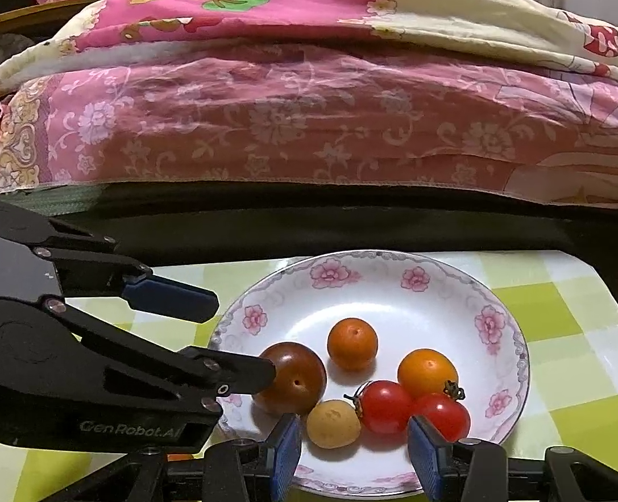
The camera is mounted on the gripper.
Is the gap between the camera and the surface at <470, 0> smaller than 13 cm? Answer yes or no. No
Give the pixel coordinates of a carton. I don't see a carton.
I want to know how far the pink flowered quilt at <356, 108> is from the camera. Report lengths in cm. Estimated at 30.7 cm.
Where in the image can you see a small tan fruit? <333, 424>
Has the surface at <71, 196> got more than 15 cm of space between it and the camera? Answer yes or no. Yes
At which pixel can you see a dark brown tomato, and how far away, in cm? <296, 379>, 20.4 cm
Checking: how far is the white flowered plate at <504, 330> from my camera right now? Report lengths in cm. I'd estimate 22.7 cm.
